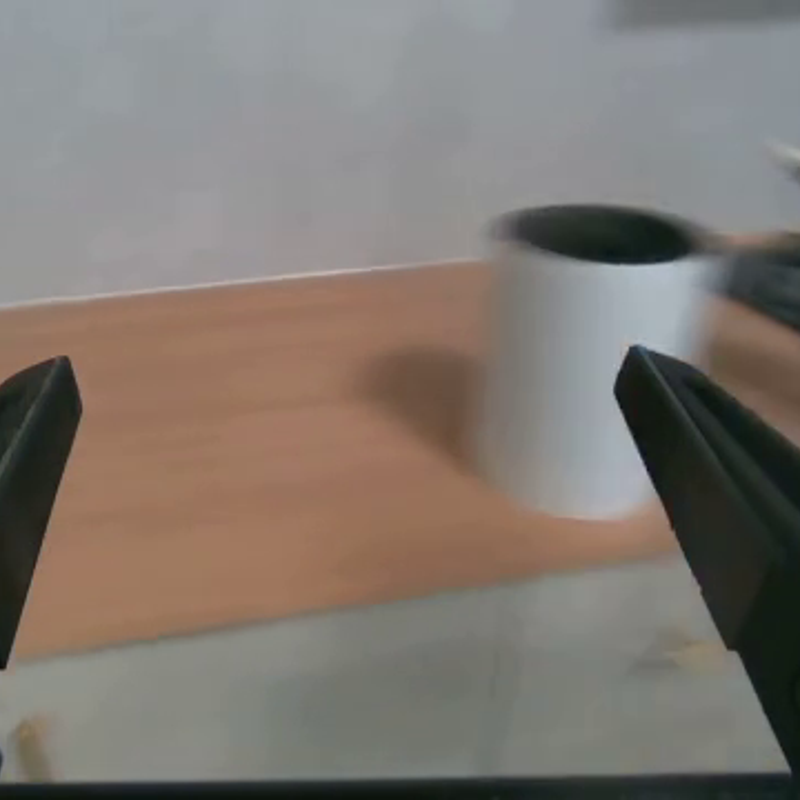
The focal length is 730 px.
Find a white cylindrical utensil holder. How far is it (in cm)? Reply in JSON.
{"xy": [603, 267], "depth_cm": 45.8}
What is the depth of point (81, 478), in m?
0.606
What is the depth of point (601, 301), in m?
0.467
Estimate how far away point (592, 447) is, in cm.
51.7
